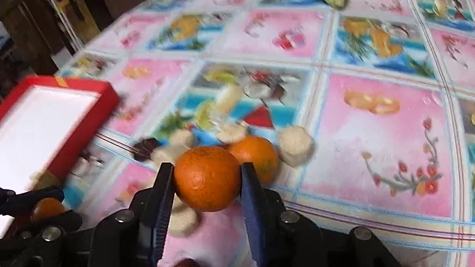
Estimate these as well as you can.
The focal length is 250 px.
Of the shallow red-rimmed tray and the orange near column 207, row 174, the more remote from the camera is the shallow red-rimmed tray.
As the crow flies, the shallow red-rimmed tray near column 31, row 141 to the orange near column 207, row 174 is 29.8 centimetres.
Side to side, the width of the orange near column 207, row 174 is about 3.1 centimetres.
